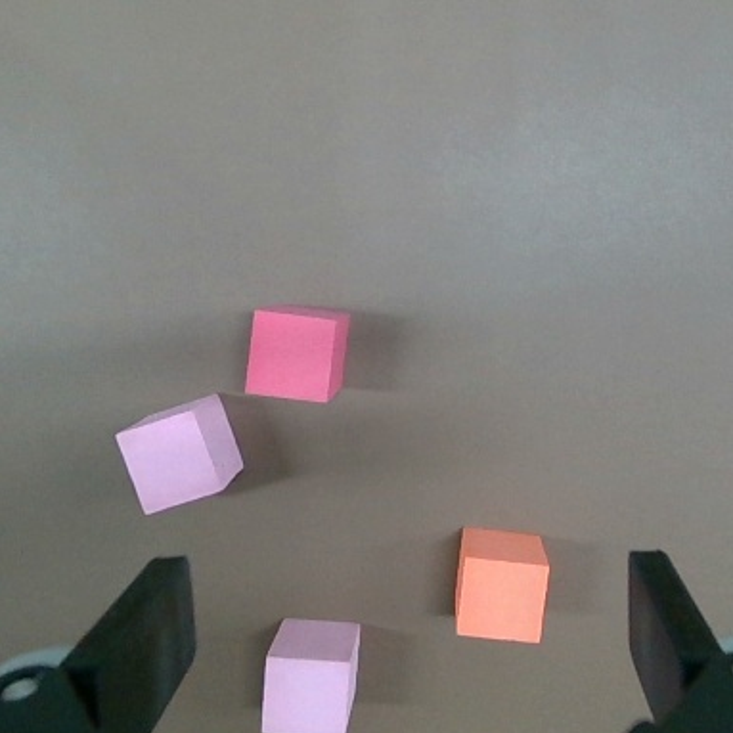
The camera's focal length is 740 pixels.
> In a left-right mirrored copy of this photo, which side shows the orange block at pixel 502,567, right or left?
Left
> If we keep only the pixel columns to the left of the orange block at pixel 502,567's center, is the pink cube at pixel 182,454's center kept?
Yes
> Calling sorted(objects, key=lambda o: o.y) on pixel coordinates with y pointing down, which is last, the pink cube at pixel 182,454 or the purple block at pixel 314,655?
The purple block
> Suppose the wrist-camera picture is spun 180 degrees. Of the orange block at pixel 502,567 or the pink cube at pixel 182,454, which ends up closer to the image's bottom?
The pink cube
> Someone named the side of the purple block at pixel 314,655 that the pink cube at pixel 182,454 is on and got it right. Which side did they name, left or right?
Left
